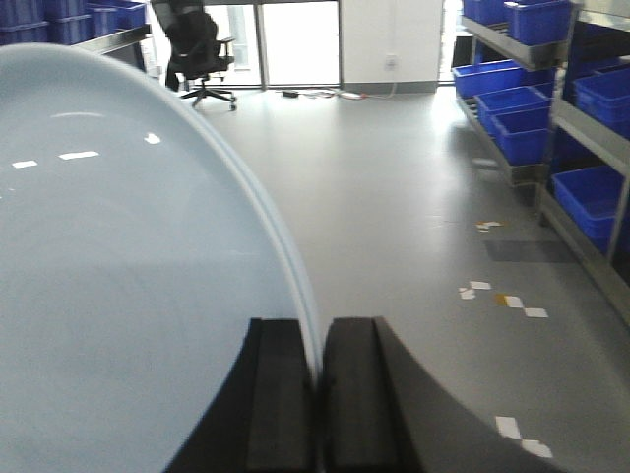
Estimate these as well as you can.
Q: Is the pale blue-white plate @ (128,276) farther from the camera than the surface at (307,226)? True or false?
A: False
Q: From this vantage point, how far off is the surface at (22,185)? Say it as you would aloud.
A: One hundred fifty-two millimetres
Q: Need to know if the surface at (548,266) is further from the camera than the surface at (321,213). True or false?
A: False
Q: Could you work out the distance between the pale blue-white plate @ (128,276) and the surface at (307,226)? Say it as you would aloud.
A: Two thousand one hundred seventy-three millimetres
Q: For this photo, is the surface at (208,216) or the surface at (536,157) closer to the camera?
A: The surface at (208,216)
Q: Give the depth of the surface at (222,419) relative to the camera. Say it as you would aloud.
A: Eighty millimetres
